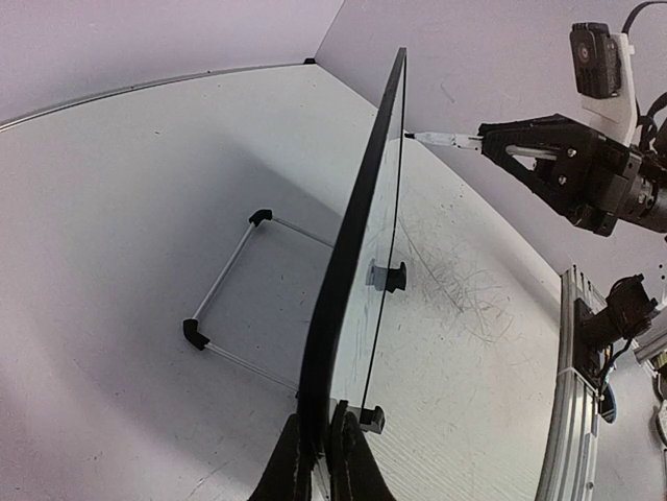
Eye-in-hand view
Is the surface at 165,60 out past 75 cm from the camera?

No

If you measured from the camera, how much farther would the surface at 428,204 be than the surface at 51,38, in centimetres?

25.9 cm

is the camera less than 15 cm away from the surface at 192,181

No

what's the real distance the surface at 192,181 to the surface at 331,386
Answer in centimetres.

33.3 cm

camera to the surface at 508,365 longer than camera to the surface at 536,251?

No

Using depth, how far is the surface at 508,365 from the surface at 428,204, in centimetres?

27.5 cm

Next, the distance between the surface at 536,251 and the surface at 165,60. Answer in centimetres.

77.1 cm

